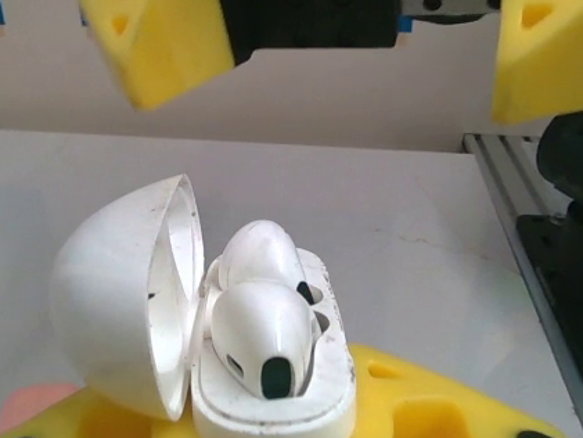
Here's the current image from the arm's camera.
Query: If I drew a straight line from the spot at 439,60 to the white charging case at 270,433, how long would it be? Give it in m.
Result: 0.649 metres
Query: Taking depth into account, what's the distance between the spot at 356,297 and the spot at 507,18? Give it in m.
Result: 0.331 metres
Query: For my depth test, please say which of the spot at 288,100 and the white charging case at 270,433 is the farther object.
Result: the spot at 288,100
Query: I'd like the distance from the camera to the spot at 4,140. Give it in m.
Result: 0.669 metres
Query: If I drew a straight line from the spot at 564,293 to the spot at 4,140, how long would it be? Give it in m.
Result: 0.639 metres
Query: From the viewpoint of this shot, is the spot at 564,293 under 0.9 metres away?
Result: yes
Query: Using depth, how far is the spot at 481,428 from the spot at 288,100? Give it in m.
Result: 0.648 metres
